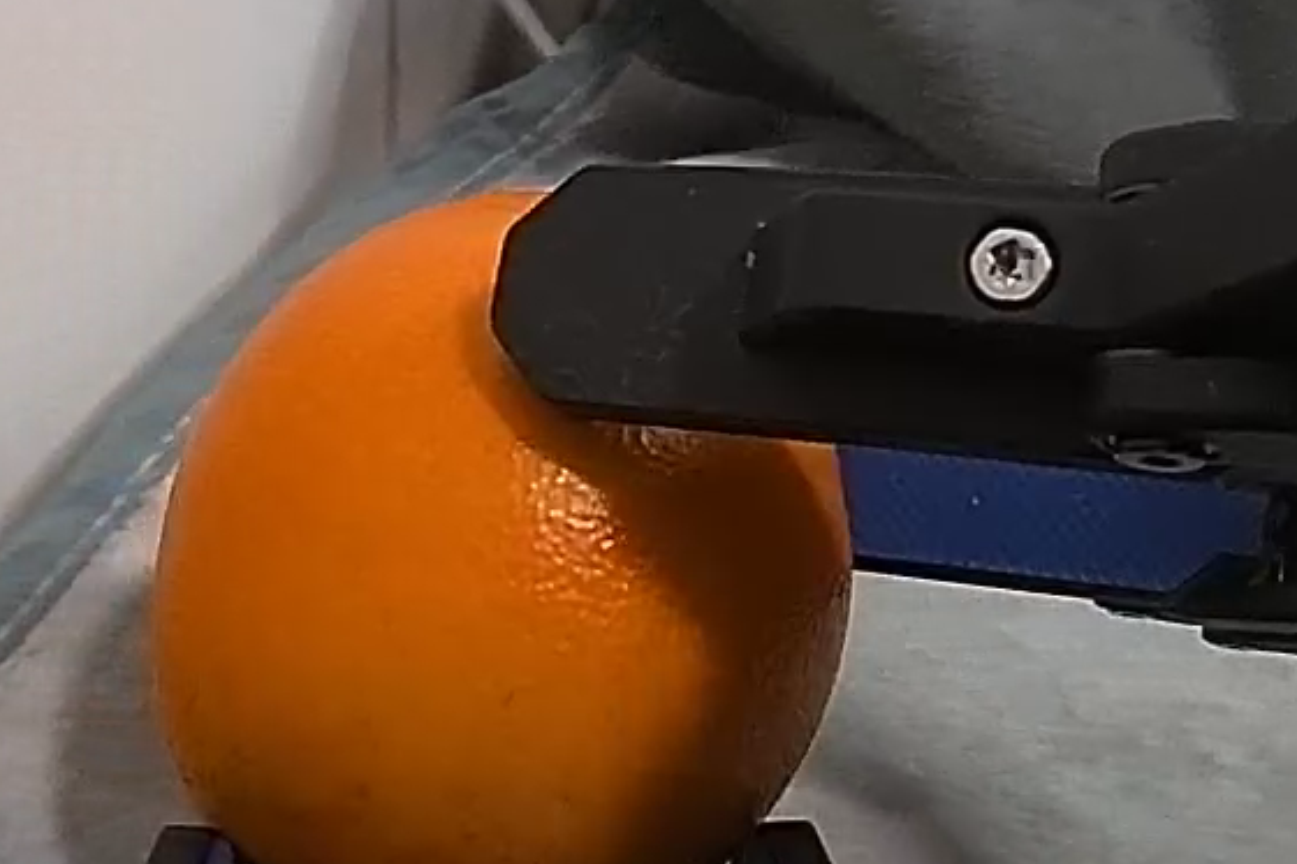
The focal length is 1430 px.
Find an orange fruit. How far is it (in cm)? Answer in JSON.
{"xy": [496, 663], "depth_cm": 10.5}
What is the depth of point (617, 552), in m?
0.105
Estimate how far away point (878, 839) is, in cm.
17.6
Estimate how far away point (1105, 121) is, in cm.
25.0
